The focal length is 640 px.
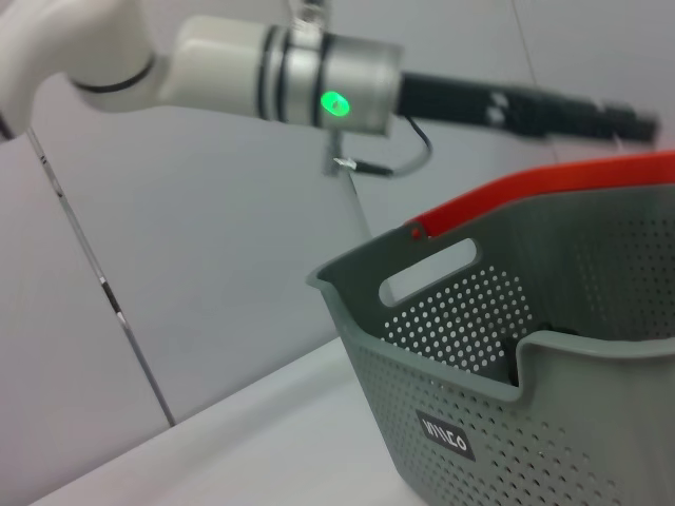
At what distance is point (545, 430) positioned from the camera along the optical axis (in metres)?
0.302

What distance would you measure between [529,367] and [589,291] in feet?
1.120

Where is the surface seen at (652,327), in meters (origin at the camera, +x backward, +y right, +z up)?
(-0.554, 0.265, -0.062)

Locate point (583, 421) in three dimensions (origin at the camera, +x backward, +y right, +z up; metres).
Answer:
(-0.275, 0.102, -0.071)

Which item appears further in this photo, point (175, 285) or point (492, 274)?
point (175, 285)

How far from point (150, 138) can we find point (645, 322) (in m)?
0.623

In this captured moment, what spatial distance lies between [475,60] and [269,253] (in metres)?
0.418

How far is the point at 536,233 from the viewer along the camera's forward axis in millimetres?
603

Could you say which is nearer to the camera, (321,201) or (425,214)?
(425,214)

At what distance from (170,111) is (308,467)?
49.1 cm

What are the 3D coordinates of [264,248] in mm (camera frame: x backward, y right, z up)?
(-916, -115, 10)

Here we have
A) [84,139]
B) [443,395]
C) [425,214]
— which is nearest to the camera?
[443,395]

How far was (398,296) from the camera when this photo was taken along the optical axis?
0.981 metres

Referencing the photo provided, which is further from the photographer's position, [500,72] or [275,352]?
[275,352]

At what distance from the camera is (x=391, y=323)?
1.900 feet

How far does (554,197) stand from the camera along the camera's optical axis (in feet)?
1.900

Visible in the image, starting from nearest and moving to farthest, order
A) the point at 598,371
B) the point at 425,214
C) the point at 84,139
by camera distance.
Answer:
the point at 598,371
the point at 425,214
the point at 84,139

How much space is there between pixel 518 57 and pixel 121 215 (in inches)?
20.92

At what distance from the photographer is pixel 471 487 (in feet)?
1.310

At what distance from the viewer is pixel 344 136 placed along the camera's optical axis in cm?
91.1

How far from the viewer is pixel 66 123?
801 mm

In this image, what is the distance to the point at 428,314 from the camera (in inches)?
23.38

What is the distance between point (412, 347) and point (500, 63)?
0.279 meters
